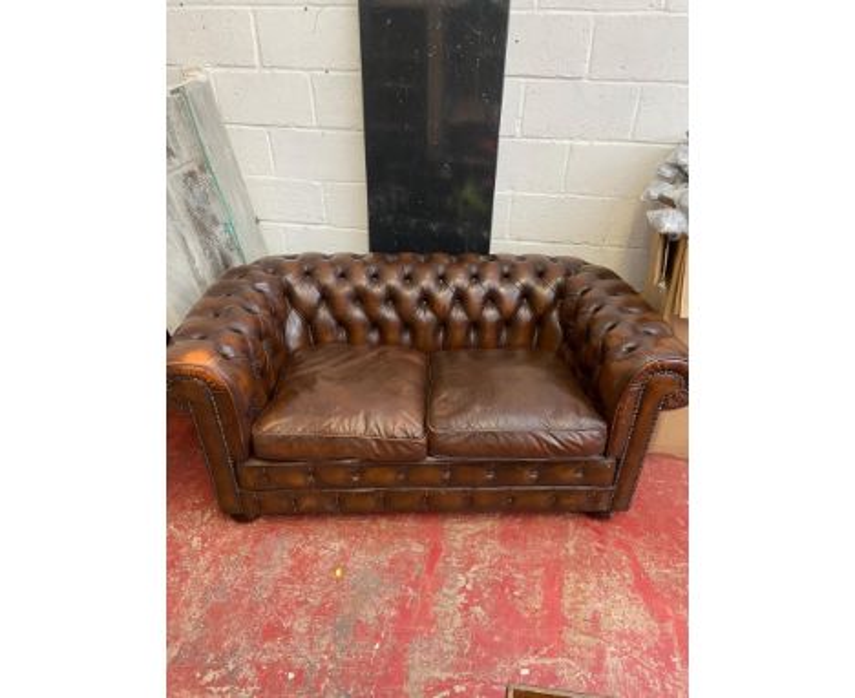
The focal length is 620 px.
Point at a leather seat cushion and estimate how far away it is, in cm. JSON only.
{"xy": [508, 406], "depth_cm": 190.5}
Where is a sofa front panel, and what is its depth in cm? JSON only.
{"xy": [424, 474], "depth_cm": 193.1}
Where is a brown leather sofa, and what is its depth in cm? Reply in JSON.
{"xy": [422, 382], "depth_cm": 208.4}
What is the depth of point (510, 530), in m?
2.046
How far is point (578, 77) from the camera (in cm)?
212.1
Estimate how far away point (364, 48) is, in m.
2.108
